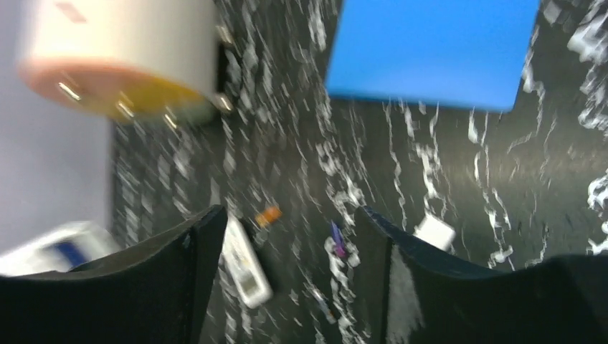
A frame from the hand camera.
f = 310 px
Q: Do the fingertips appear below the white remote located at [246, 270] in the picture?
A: No
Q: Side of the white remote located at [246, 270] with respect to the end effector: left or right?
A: Left
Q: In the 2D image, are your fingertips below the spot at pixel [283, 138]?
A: Yes
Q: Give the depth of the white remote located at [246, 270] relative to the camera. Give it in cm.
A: 47.5 cm
